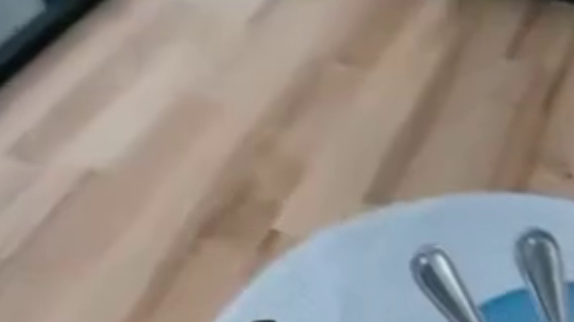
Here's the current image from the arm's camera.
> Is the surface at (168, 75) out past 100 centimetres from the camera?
no
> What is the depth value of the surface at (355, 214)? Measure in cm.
Depth: 42.3 centimetres.
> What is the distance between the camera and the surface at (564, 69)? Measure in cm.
I'd estimate 50.2 centimetres.
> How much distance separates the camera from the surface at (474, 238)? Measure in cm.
Looks like 39.6 centimetres.
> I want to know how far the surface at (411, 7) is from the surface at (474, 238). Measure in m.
About 0.260 metres apart.
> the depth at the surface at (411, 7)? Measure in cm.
Roughly 58.2 centimetres from the viewpoint.
